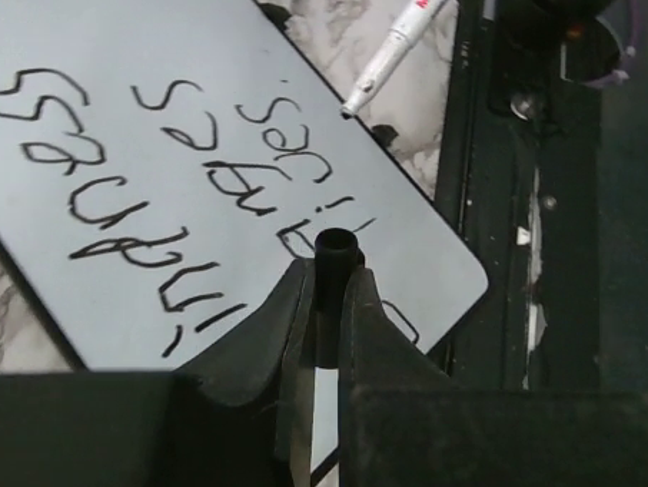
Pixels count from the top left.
- Is the spot at pixel (645,139) less than 1 metre from the camera?
= yes
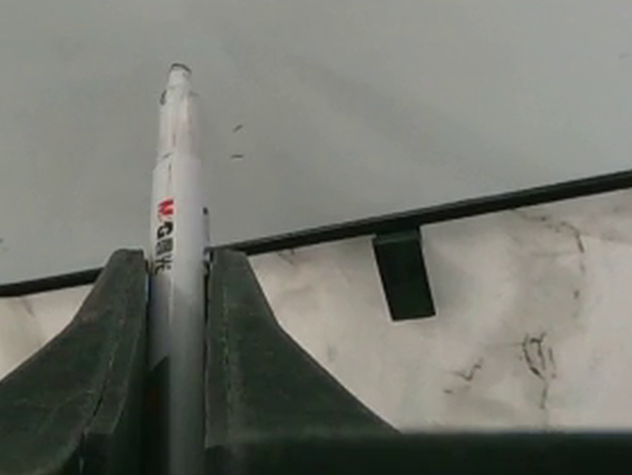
- Is the spot at pixel (541,78) less than 0.29 metres from the camera?
= yes
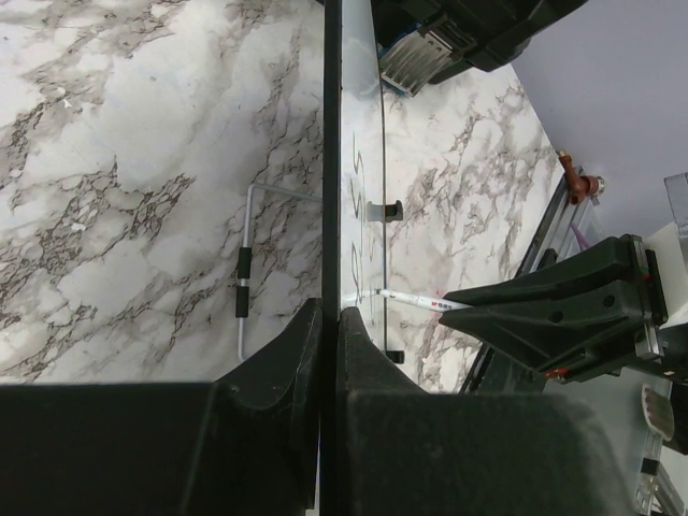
- Is the spot at pixel (429,194) less than 0.3 metres from the camera?
= no
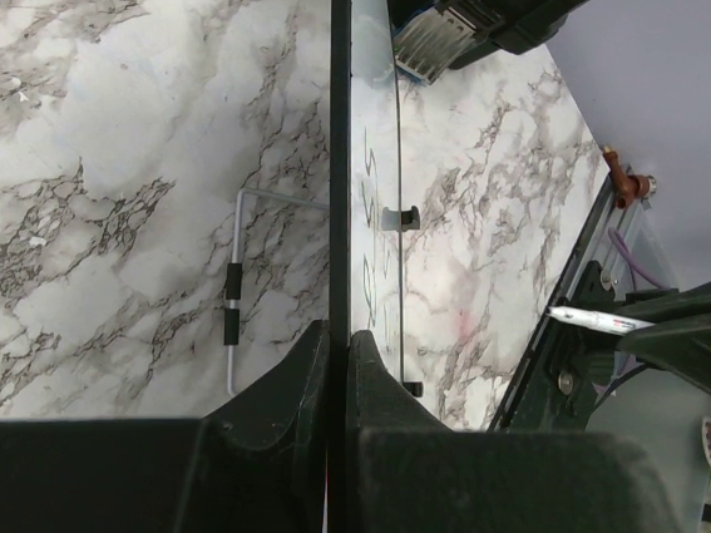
- Is the spot at pixel (626,157) less than 0.4 metres from the camera?
= no
